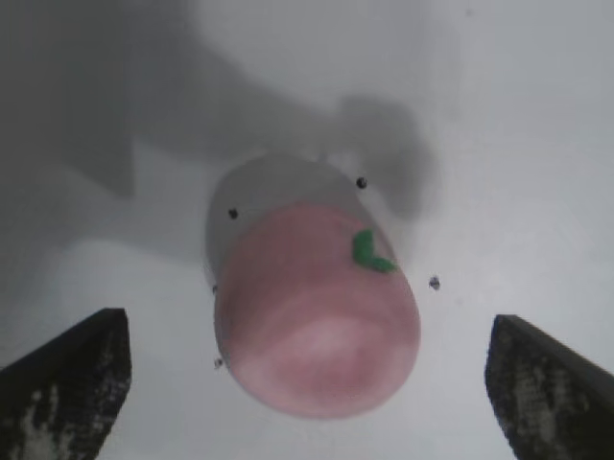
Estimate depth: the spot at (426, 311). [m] 0.185 meters.
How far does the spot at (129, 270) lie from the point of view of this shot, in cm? 18.9 centimeters.
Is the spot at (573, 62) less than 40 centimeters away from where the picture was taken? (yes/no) Yes.
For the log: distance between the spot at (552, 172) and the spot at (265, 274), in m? 0.107 meters.
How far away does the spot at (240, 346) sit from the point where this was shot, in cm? 15.2 centimeters.
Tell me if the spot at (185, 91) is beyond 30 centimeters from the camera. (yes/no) No.
